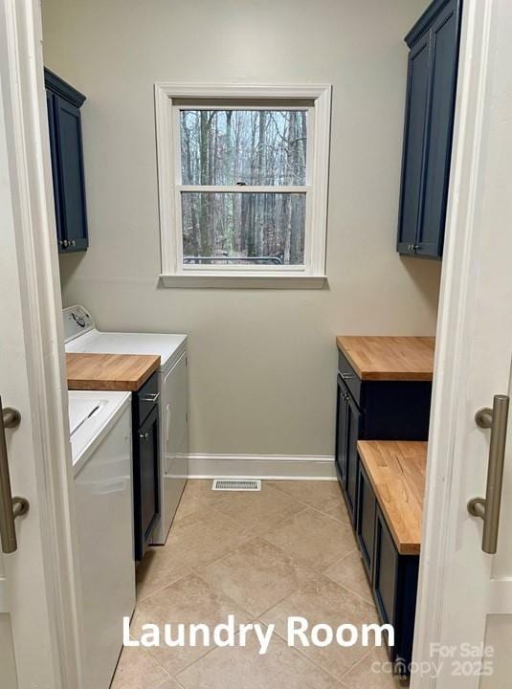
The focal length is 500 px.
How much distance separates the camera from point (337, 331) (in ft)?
9.77

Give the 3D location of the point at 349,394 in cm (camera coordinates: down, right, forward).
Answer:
(26, 49, 260)

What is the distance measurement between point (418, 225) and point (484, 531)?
182cm

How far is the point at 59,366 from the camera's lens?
1019 mm

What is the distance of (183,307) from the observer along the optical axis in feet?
9.72

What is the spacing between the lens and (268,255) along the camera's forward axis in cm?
298

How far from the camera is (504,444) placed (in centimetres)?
89

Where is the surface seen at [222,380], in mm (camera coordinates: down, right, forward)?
(221, -207, 3055)

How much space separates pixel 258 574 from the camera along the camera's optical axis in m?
2.25

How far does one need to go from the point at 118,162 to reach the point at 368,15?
156cm

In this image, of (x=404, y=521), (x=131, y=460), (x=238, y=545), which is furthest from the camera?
(x=238, y=545)

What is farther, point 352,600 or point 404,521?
point 352,600

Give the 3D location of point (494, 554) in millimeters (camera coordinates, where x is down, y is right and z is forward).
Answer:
(420, 476, 990)

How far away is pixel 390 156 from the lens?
278 cm

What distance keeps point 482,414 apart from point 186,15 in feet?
8.78

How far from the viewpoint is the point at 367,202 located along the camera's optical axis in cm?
283

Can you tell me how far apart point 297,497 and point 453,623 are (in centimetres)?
193

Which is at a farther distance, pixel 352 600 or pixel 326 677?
pixel 352 600

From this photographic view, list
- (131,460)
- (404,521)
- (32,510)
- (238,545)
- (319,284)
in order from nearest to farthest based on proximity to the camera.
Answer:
(32,510)
(404,521)
(131,460)
(238,545)
(319,284)

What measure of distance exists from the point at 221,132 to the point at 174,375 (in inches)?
56.0

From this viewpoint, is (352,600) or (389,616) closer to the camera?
(389,616)

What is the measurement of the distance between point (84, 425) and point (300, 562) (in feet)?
4.36

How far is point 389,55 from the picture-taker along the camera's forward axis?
2668mm
